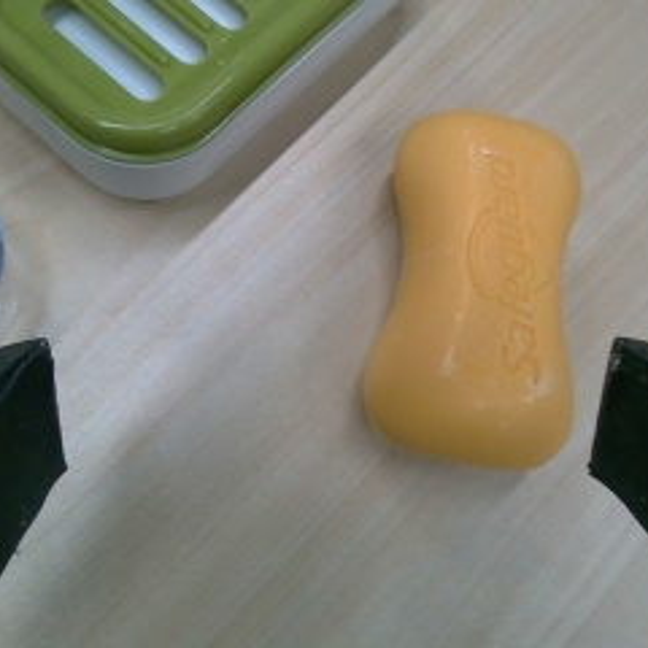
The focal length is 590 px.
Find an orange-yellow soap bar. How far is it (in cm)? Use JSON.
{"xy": [468, 382], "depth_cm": 13.1}
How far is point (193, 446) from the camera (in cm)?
14.8
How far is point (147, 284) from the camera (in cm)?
15.6
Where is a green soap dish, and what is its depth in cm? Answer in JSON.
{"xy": [149, 85], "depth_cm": 16.1}
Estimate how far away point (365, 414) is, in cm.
15.8
